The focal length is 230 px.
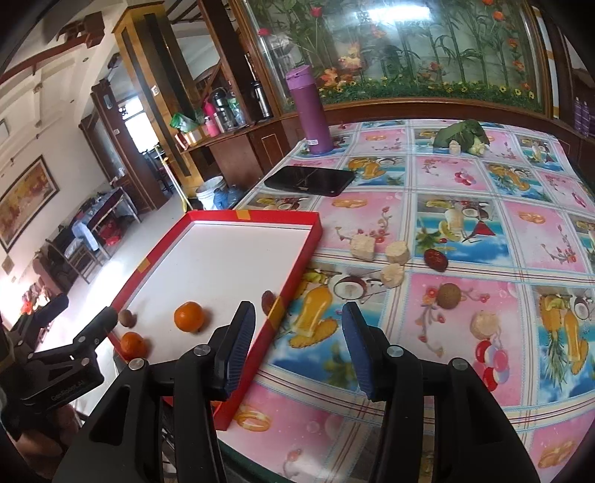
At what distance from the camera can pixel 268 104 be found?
54.27 inches

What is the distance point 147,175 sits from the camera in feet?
9.81

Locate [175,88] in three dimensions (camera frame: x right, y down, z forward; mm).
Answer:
(-1116, -1483, 1521)

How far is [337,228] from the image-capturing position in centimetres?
29.8

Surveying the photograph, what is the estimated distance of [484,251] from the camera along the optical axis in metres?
0.19

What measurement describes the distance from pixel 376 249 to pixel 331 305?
8.6 centimetres

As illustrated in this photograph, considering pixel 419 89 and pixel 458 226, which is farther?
pixel 419 89

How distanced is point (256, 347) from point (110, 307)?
0.13 meters

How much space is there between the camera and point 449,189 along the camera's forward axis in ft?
0.92

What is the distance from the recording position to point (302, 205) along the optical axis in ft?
1.20

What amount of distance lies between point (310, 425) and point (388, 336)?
9.7 cm

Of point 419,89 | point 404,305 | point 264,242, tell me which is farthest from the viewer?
point 419,89

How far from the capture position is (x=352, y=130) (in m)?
0.56

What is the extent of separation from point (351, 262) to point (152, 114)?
241.3 cm

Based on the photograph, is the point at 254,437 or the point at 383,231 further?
the point at 383,231

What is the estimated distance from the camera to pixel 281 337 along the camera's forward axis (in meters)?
0.20

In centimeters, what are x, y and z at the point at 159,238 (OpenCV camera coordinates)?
(-159.0, -10.8, 232.9)

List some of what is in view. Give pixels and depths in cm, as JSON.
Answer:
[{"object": "tablecloth", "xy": [465, 208], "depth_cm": 24.4}]
